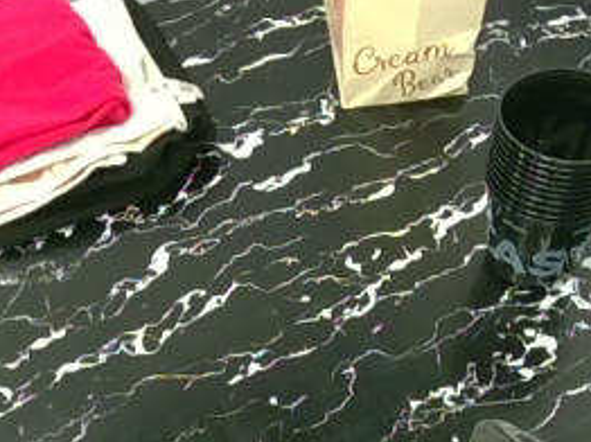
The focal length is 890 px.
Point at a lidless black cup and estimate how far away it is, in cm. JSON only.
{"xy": [567, 127], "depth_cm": 59.6}
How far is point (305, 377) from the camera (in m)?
0.632
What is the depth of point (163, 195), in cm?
74.7
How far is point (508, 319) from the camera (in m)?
0.641
